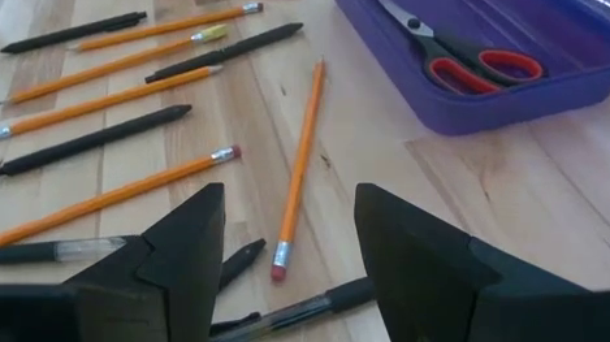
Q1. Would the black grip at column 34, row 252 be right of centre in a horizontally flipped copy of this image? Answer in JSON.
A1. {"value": "yes"}

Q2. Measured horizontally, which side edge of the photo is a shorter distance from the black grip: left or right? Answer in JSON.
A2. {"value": "left"}

